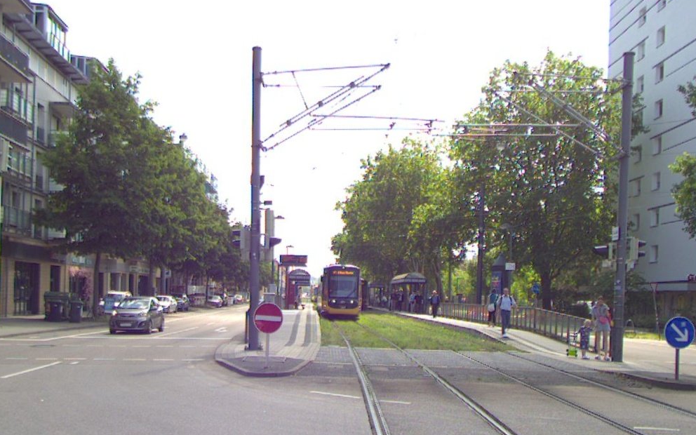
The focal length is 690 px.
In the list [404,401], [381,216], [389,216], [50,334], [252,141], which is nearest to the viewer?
[404,401]

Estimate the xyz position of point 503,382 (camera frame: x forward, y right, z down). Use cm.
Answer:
(1246, 276, 284)

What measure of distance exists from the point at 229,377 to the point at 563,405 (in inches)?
225

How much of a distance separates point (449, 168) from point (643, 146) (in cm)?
1681

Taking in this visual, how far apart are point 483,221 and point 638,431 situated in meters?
58.6

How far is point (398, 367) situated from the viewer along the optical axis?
1428cm

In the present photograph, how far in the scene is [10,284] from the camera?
3610cm

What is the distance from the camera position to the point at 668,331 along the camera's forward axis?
13787mm

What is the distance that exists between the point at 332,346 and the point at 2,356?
8.73 meters

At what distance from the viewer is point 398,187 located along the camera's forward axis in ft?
244

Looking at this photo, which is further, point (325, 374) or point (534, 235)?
point (534, 235)

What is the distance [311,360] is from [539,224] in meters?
45.2

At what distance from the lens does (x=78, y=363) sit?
14407mm

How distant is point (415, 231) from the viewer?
6315 centimetres

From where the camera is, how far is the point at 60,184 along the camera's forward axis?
3728 centimetres

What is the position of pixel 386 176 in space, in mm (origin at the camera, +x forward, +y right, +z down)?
(74518, 4002, -4016)

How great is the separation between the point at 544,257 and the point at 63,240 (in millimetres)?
37141

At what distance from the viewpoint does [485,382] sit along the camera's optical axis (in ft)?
40.1

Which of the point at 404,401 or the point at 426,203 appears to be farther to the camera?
the point at 426,203

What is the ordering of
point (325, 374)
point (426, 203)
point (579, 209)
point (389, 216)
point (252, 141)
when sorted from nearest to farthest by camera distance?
point (325, 374) < point (252, 141) < point (579, 209) < point (426, 203) < point (389, 216)

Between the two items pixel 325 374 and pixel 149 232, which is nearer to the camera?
pixel 325 374

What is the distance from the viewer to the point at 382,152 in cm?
7281

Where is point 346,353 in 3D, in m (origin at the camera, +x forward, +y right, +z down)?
(17.01, -0.05, 3.27)
